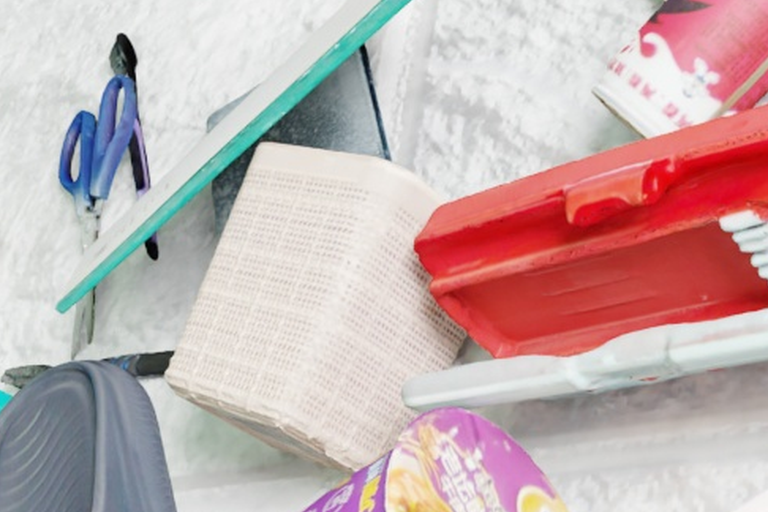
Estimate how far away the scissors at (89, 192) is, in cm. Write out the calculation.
Opposite edges: (132, 77), (71, 347)
Physical size parallel to the image plane ≈ 15.1 cm
Size in pixels = √((132 - 71)² + (347 - 77)²) = 277 px
Focal length ≈ 1450 px
Depth = focal length · physical size / size in pixels = 1450 · 15.1 / 277 = 79.0 cm
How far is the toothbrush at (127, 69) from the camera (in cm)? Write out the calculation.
Opposite edges: (119, 34), (156, 258)
Physical size parallel to the image plane ≈ 12.8 cm
Size in pixels = √((156 - 119)² + (258 - 34)²) = 227 px
Depth = focal length · physical size / size in pixels = 1450 · 12.8 / 227 = 81.8 cm
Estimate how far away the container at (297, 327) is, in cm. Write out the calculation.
Opposite edges: (391, 162), (278, 448)
Physical size parallel to the image plane ≈ 12.7 cm
Size in pixels = √((391 - 278)² + (448 - 162)²) = 308 px
Depth = focal length · physical size / size in pixels = 1450 · 12.7 / 308 = 59.8 cm
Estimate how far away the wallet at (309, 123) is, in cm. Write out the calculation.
Opposite edges: (210, 187), (382, 113)
Physical size parallel to the image plane ≈ 9.3 cm
Size in pixels = √((382 - 210)² + (187 - 113)²) = 187 px
Depth = focal length · physical size / size in pixels = 1450 · 9.3 / 187 = 72.1 cm
